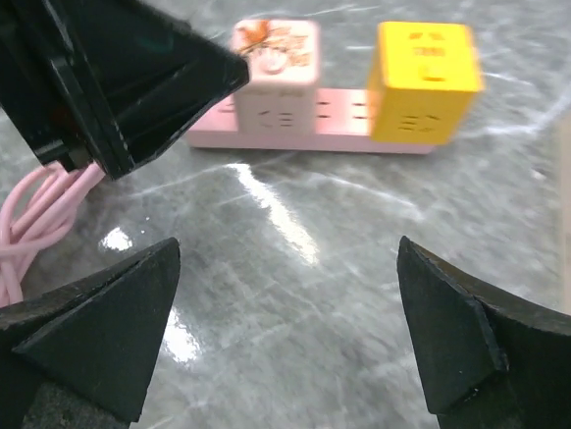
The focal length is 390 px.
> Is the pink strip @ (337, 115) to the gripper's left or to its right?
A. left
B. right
B
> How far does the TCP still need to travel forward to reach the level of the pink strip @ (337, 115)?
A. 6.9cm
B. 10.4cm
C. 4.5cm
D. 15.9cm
D
